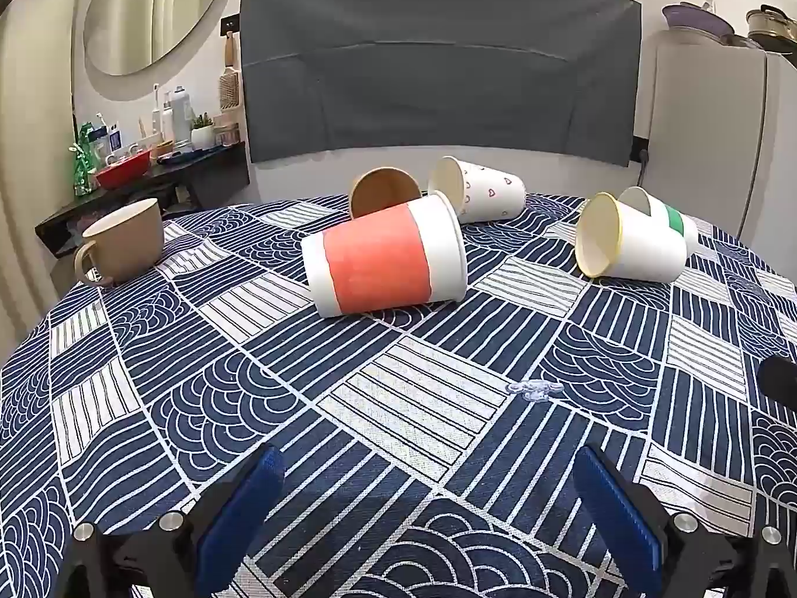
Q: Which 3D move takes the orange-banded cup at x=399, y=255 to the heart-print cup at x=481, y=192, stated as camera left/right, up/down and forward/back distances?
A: Right 7 centimetres, then up 10 centimetres, then forward 13 centimetres.
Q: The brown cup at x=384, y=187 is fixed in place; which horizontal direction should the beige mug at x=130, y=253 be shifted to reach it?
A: Right.
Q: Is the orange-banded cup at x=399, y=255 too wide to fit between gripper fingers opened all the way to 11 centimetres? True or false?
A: False.
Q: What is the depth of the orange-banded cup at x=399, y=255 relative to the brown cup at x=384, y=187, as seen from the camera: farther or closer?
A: Closer.
